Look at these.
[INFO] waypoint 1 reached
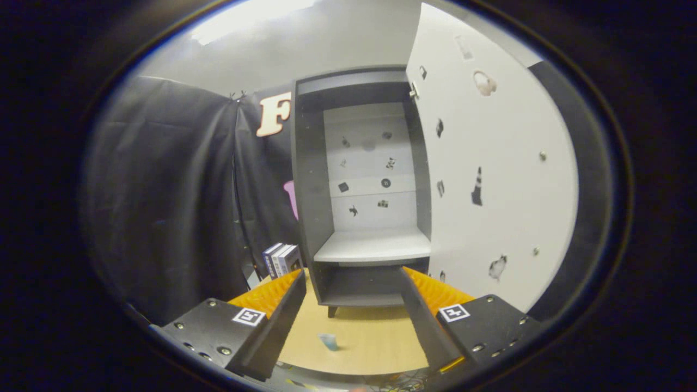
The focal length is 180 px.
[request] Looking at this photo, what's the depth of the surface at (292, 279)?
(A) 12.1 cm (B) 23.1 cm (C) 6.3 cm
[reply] A
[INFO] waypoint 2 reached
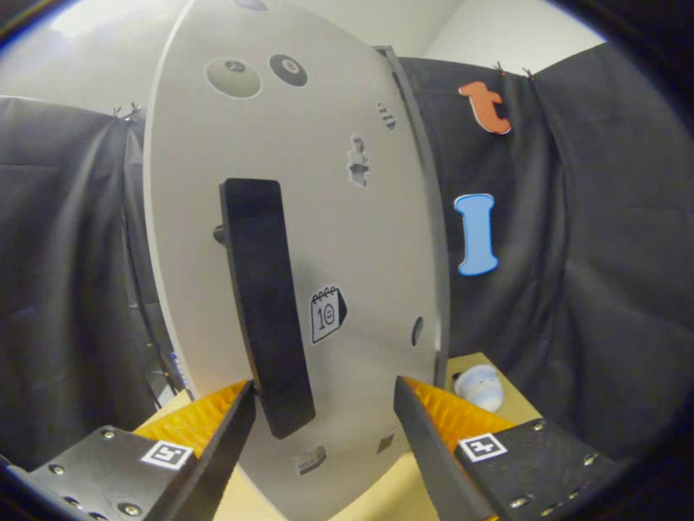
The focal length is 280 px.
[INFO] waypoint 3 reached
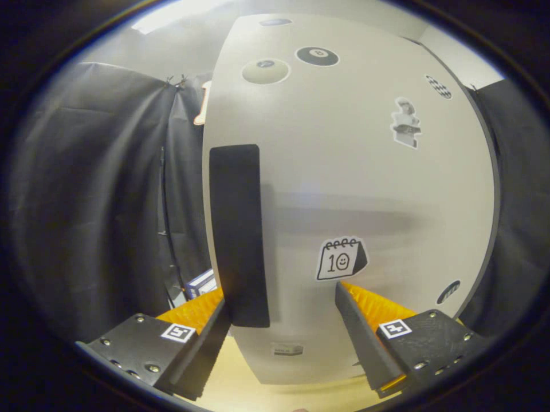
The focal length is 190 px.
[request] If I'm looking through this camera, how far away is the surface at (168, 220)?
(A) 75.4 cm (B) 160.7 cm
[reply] A
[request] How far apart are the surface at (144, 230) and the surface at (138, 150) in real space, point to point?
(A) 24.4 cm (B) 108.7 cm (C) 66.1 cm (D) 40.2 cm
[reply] D
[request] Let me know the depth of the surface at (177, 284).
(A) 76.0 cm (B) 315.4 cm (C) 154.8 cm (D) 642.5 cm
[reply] A
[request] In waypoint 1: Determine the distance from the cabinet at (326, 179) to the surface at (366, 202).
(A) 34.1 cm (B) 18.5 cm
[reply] B
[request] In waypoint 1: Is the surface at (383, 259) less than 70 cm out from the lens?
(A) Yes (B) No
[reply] A
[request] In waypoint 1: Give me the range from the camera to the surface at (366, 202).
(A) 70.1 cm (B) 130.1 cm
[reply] A
